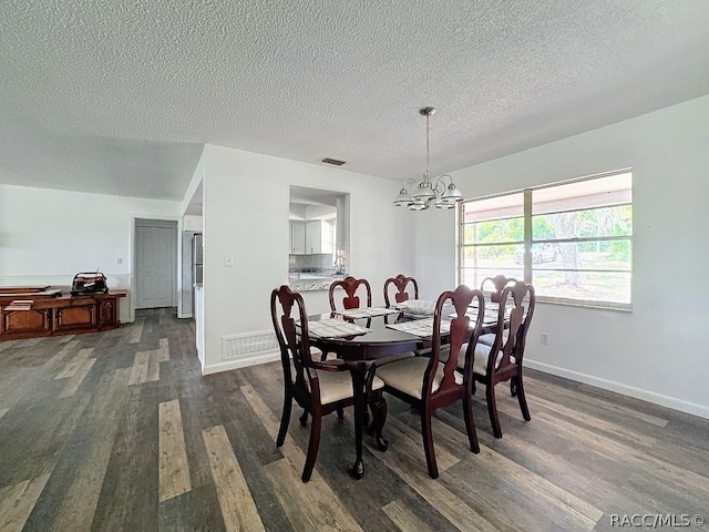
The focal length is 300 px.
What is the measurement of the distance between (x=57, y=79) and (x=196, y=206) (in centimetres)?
337

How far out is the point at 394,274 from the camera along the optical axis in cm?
474

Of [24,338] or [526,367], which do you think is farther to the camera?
[24,338]

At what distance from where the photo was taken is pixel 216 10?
4.91 ft

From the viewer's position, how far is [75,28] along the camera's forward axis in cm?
160

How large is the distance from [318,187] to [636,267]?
3416mm

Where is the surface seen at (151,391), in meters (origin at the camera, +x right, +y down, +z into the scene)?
(-1.87, 1.16, 2.78)

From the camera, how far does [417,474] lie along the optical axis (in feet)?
5.57

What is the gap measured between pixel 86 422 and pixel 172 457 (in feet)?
3.15

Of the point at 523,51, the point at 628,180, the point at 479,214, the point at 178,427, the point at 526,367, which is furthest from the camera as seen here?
the point at 479,214

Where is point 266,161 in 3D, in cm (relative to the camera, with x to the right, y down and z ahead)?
(-105, -125, 361)

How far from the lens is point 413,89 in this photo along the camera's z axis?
220 centimetres

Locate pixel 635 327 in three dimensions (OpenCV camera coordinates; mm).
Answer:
(2497, 547, 2693)

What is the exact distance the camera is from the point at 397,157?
146 inches

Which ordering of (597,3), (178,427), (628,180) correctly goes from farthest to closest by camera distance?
(628,180)
(178,427)
(597,3)

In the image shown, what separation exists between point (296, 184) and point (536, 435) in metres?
3.43

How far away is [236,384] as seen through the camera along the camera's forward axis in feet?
9.75

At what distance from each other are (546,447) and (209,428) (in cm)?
229

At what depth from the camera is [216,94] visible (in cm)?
227

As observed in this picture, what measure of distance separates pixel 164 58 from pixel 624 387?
4.37 m

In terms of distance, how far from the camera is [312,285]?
13.2 feet

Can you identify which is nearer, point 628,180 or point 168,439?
point 168,439

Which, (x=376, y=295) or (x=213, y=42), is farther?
(x=376, y=295)
